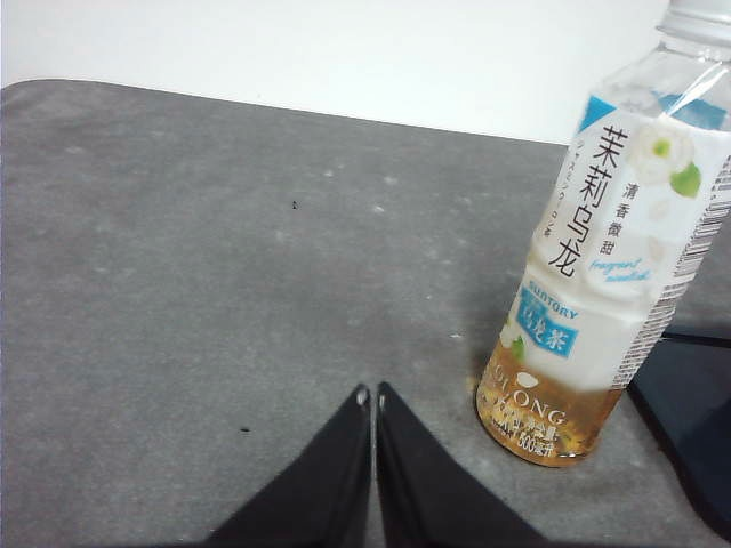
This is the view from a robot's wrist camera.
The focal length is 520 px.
Point <64, 110> sits 57.8 cm from the camera.
Point <591, 321> sits 20.4 cm from the camera.
Point <138, 436> sits 24.2 cm from the camera.
The jasmine oolong bottle @ <605, 252> sits 19.1 cm from the camera.
Point <254, 105> sits 69.3 cm from the camera.
